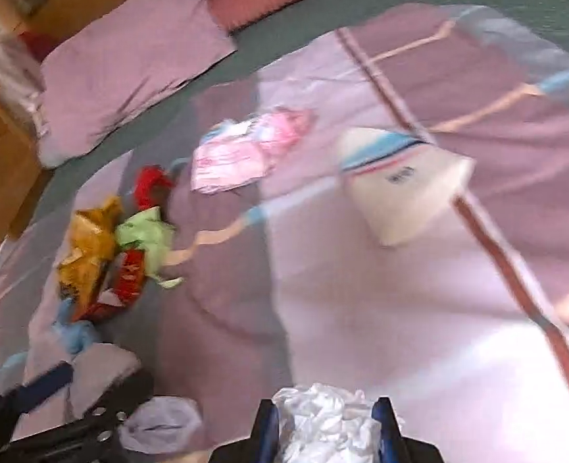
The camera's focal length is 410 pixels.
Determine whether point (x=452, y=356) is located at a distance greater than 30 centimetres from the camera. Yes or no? no
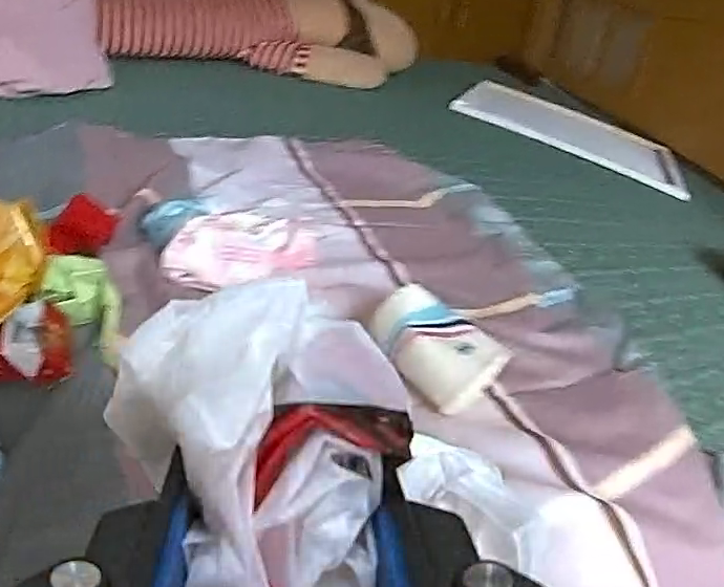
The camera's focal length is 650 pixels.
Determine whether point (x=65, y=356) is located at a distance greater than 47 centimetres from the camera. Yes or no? no
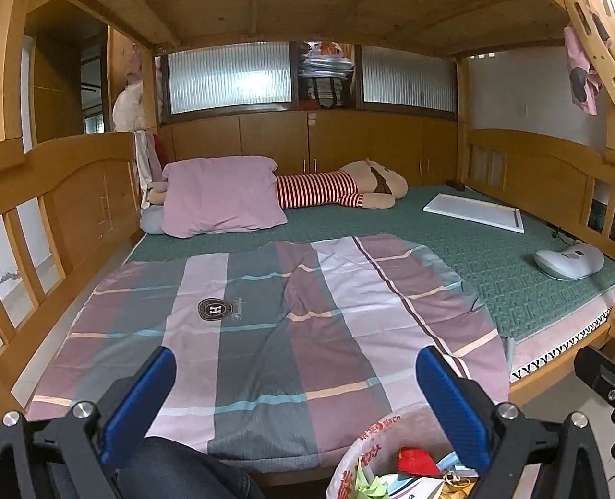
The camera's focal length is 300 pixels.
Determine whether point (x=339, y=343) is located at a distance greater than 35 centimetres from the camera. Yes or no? yes
